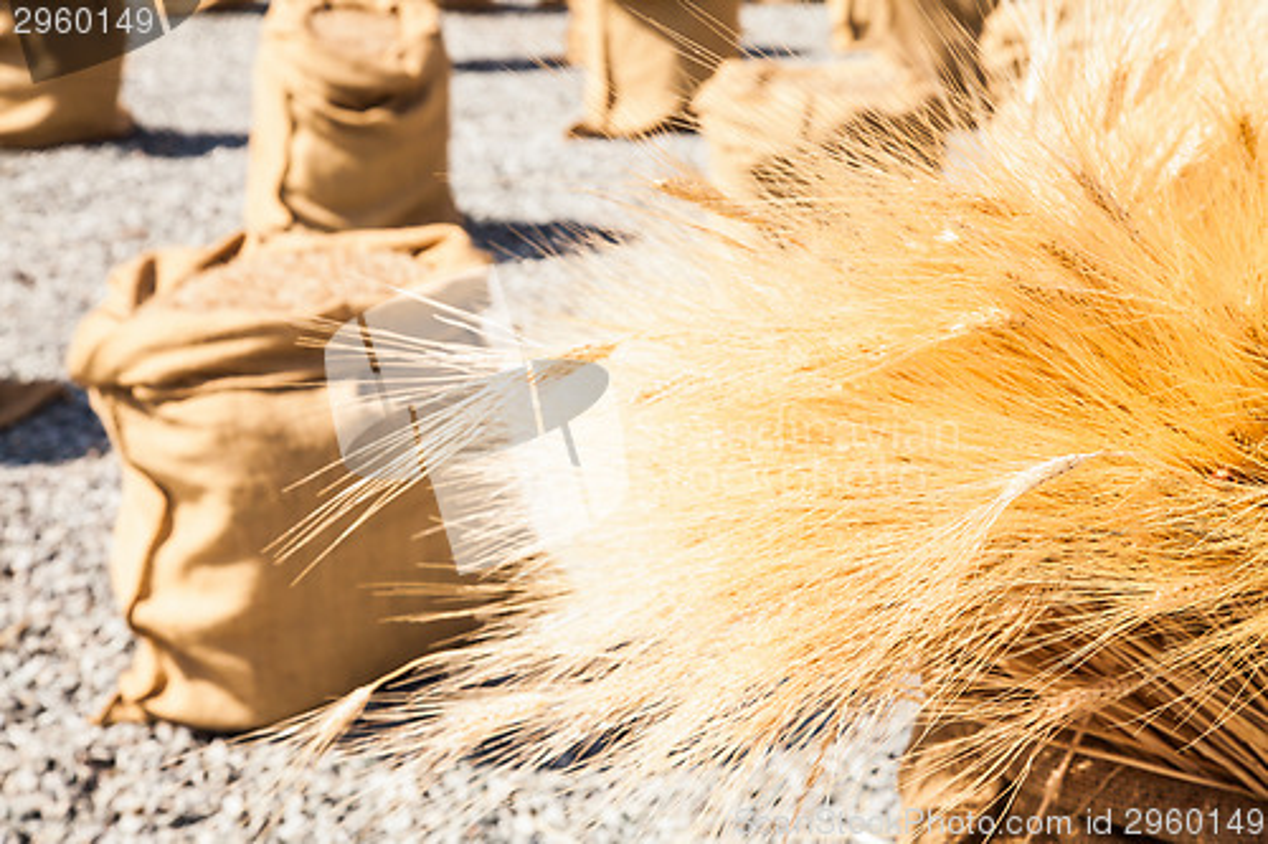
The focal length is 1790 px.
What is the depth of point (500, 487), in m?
1.488
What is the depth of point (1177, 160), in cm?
130.9
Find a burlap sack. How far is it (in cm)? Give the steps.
Position in the image: (247, 485)
Edge pixels: (237, 236), (267, 723)
Size in pixels = sqrt((267 - 237)^2 + (723 - 236)^2) = 488 px
Actual size: about 54.0 cm
Depth = focal length * actual size / size in pixels = 1790 * 54.0 / 488 = 198.1 cm
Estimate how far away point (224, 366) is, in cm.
190.7
